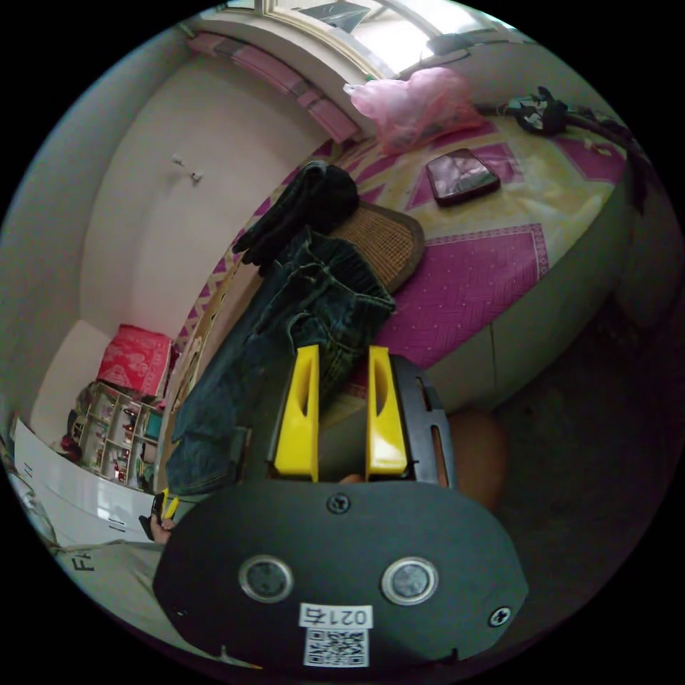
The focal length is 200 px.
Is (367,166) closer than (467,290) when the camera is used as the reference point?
No

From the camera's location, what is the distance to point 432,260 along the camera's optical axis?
222 mm

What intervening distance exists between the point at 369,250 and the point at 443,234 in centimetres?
11.8

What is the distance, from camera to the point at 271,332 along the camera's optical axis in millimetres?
347

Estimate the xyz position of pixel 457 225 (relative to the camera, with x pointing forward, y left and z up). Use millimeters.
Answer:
(215, -146, 162)

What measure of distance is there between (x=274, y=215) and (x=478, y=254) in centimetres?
50.9

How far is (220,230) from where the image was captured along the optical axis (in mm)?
1708

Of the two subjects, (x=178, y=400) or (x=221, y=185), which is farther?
(x=221, y=185)

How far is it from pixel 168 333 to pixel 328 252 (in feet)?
11.150

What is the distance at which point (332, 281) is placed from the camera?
0.921ft

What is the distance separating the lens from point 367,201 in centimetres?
42.6

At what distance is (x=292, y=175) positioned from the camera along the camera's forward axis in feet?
4.910

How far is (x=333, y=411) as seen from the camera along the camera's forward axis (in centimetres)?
22.6

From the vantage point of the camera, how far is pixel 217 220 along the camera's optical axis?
1.620 meters

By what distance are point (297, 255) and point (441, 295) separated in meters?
0.337

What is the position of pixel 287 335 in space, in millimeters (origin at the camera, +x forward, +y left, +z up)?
(295, 88, 20)

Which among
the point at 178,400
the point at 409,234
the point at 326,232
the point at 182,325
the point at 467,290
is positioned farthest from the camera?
the point at 182,325

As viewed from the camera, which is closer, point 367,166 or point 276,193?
point 367,166

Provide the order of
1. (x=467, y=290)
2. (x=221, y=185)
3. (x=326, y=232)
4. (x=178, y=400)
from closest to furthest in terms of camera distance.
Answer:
(x=467, y=290) → (x=326, y=232) → (x=178, y=400) → (x=221, y=185)

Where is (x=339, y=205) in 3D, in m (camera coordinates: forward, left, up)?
(0.406, 0.016, 0.334)

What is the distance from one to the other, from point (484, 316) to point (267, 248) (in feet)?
1.916

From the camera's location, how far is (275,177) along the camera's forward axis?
4.844ft

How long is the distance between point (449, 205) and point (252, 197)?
7.054 ft
